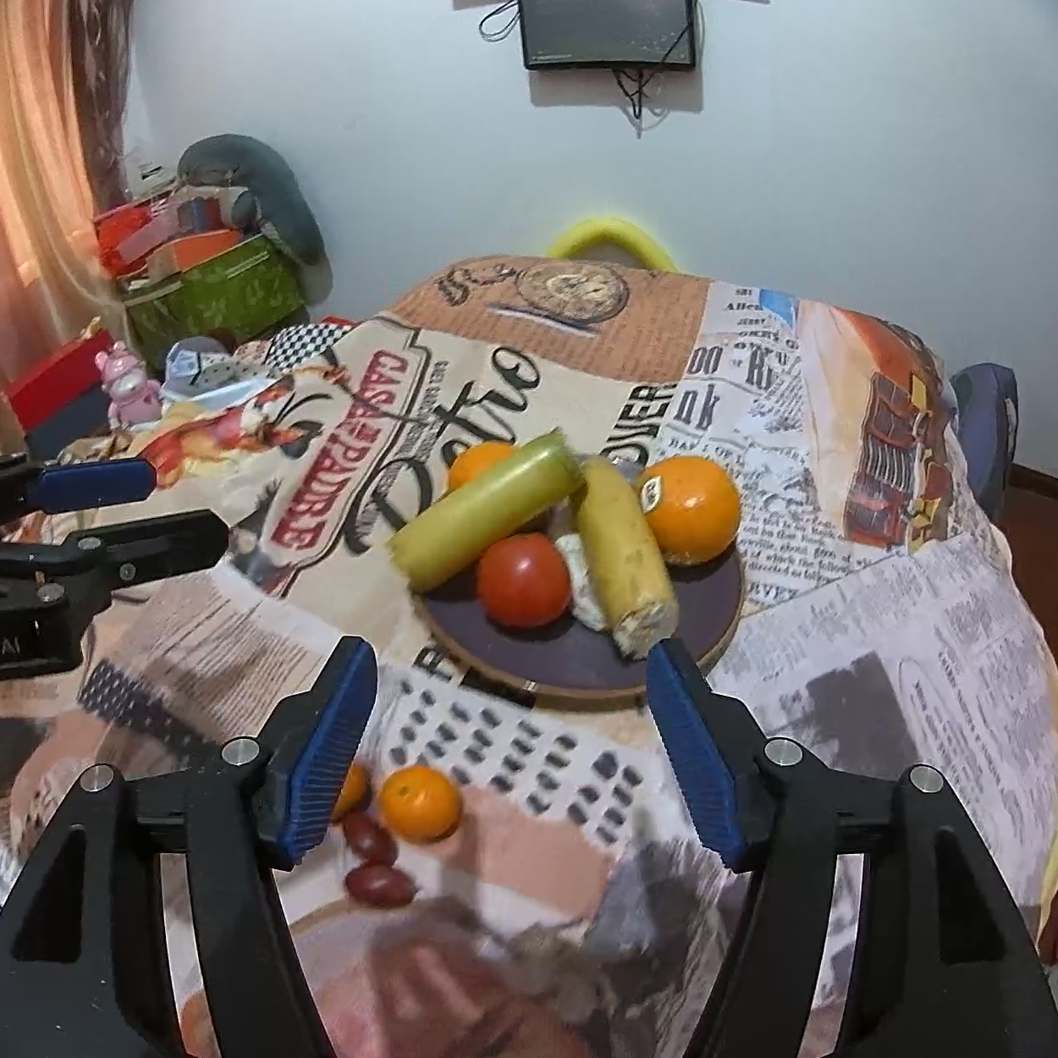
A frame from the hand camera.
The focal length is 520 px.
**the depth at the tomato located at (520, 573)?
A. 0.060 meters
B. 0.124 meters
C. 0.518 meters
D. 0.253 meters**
D

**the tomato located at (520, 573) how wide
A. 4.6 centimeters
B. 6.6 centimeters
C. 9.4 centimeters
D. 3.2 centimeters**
A

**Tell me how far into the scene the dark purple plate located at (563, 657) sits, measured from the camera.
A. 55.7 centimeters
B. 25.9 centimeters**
B

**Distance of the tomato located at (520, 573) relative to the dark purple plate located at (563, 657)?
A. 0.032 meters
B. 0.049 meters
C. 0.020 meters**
B

